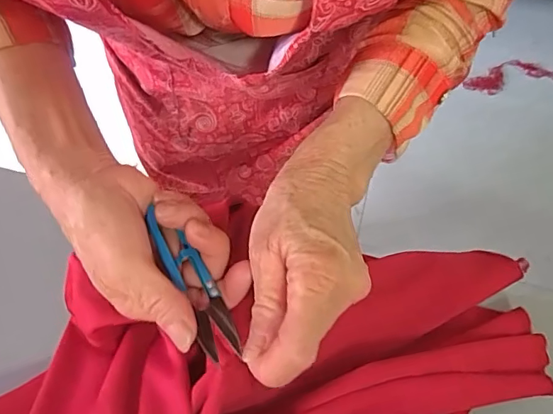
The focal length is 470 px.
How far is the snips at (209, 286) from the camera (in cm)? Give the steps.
Edge pixels: (148, 206), (218, 358)
Actual size: about 9.3 cm
Size in pixels = sqrt((218 - 148)^2 + (358 - 206)^2) = 167 px
Depth = focal length * actual size / size in pixels = 470 * 9.3 / 167 = 26.2 cm
